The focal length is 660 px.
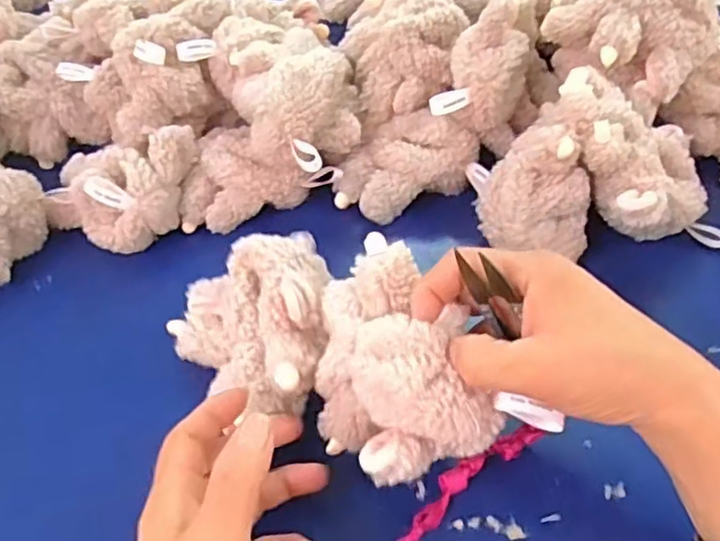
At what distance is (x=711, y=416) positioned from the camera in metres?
0.28

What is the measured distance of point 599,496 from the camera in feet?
1.19

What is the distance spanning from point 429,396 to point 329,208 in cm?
25.8

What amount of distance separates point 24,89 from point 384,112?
316mm

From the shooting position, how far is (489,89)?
478 mm

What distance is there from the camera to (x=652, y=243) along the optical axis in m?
0.47

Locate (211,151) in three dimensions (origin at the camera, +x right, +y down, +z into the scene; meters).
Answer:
(-0.116, -0.093, 0.517)

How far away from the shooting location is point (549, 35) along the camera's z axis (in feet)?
1.65

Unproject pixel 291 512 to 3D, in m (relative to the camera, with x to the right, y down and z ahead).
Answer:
(-0.038, 0.133, 0.364)

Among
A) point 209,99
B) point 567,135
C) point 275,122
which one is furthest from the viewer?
point 209,99

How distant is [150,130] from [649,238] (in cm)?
37.8

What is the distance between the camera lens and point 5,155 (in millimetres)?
594

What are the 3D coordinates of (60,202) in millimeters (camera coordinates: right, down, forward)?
(-238, -54, 525)

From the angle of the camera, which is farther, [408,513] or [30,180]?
[30,180]

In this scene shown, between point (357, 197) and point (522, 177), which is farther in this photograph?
point (357, 197)

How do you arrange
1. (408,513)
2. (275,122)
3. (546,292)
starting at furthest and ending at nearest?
(275,122), (408,513), (546,292)

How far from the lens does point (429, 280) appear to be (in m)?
0.32

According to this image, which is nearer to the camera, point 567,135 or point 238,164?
point 567,135

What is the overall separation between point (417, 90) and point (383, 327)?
25.3 cm

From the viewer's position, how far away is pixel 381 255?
34.6 cm

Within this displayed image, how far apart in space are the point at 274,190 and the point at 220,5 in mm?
170

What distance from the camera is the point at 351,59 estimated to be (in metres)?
0.55

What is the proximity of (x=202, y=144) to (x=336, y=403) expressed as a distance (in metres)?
0.26
